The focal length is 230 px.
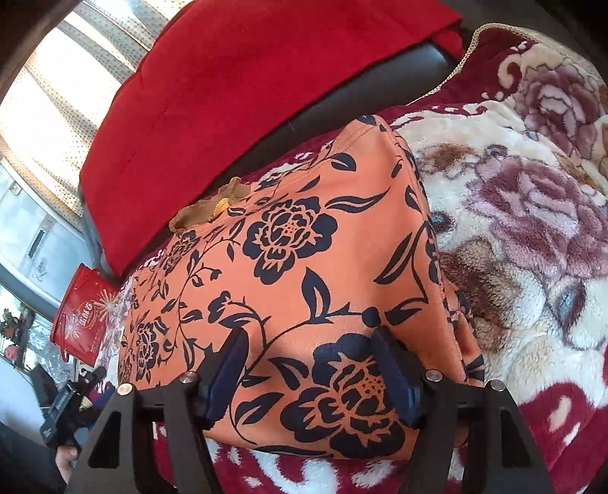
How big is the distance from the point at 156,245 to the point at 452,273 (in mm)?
686

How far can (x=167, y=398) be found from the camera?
61 mm

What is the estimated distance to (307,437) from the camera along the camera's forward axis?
9.3cm

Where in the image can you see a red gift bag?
(82,315)

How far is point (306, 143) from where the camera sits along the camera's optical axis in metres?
0.34

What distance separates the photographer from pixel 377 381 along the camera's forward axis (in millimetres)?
97

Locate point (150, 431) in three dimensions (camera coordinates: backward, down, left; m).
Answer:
(-0.055, 0.061, 0.058)

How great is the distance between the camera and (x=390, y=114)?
272 millimetres

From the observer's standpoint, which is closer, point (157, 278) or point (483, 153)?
point (483, 153)

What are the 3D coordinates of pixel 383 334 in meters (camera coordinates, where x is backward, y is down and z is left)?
(-0.101, 0.032, -0.035)

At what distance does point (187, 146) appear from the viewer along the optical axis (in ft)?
1.35

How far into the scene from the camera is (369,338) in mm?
109

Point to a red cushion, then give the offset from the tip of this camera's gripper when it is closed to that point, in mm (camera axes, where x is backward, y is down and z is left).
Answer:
[247, 84], offset (-193, -367, 110)

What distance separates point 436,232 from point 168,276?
275 mm

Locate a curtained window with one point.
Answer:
[49, 95]

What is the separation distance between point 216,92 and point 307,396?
0.50 metres

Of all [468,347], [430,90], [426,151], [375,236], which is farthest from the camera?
[430,90]

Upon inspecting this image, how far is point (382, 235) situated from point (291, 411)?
10.9 cm

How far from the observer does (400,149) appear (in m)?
0.14
